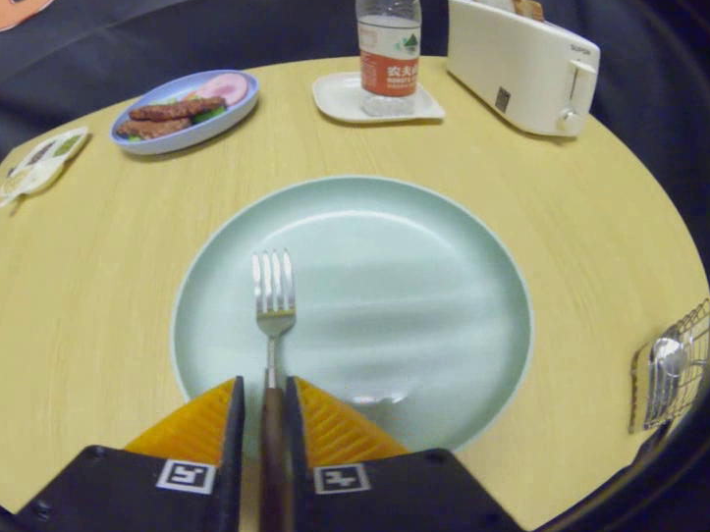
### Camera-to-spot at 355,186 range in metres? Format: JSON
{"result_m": 0.227}

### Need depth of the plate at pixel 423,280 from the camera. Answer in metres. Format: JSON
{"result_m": 0.207}

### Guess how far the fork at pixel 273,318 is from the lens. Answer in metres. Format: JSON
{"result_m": 0.185}

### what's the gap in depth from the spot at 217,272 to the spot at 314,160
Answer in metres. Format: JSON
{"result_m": 0.093}

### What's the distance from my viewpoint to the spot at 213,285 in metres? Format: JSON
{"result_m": 0.186}

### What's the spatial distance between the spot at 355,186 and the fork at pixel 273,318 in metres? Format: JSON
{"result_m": 0.122}

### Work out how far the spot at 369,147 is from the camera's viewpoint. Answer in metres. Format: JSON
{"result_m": 0.295}

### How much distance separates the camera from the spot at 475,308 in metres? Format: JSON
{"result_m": 0.194}

